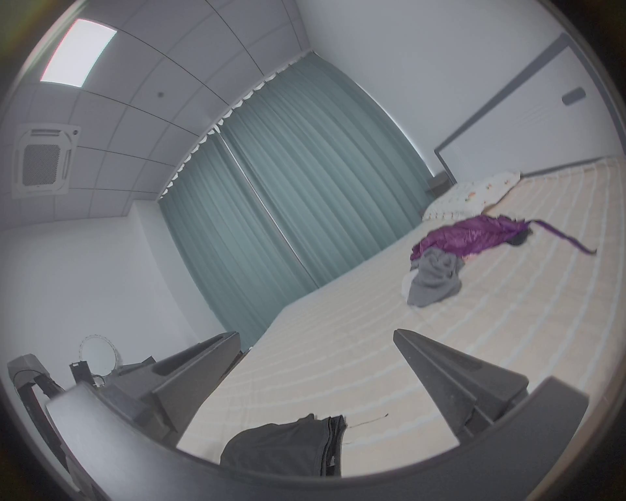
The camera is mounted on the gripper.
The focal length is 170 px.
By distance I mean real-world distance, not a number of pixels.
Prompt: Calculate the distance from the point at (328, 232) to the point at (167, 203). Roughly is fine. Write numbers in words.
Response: two hundred sixty-two centimetres

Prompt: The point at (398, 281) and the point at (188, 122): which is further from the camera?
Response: the point at (188, 122)

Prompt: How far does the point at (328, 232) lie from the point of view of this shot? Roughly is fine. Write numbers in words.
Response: one hundred seventy-three centimetres

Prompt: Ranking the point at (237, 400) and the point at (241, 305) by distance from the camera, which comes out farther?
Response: the point at (241, 305)

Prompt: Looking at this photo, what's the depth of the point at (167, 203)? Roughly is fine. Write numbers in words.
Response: two hundred fifteen centimetres

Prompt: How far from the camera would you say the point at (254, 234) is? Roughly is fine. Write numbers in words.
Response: one hundred ninety centimetres

